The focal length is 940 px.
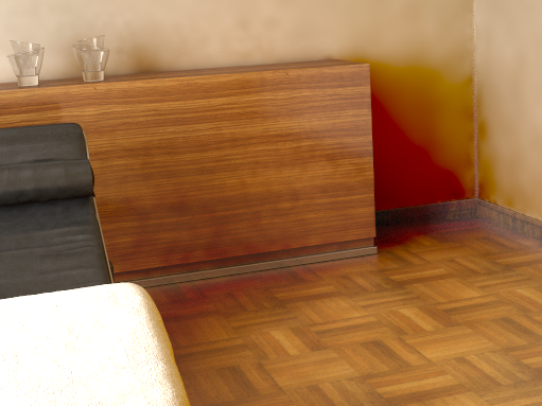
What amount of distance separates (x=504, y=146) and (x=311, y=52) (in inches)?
42.9

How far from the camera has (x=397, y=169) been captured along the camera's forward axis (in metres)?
4.84

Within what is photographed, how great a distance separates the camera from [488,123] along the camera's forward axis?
4.81 metres

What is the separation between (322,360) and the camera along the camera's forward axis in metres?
3.18

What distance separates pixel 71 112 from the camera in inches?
152

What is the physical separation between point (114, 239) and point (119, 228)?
0.16 feet

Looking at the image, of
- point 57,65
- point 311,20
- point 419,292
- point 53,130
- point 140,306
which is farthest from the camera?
point 311,20

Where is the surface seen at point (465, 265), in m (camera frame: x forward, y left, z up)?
(4.15, -0.86, -0.28)

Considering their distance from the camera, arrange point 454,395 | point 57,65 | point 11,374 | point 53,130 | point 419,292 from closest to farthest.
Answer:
1. point 11,374
2. point 454,395
3. point 53,130
4. point 419,292
5. point 57,65

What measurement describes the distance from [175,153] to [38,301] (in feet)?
5.83

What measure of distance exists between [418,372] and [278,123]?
1.49 metres

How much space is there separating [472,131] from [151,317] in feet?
10.1

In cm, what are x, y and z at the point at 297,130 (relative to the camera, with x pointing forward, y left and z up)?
(417, -12, 32)

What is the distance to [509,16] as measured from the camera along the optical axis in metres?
4.49

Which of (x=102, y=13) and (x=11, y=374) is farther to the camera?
(x=102, y=13)

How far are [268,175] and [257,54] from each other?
2.24ft

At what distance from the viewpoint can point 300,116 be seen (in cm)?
416

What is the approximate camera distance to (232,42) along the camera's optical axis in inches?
175

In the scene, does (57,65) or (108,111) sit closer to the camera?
(108,111)

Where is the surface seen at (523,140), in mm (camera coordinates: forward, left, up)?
(4509, -1230, 305)

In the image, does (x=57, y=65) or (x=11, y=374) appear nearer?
(x=11, y=374)

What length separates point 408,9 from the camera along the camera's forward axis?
4690 mm

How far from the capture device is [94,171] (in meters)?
3.94
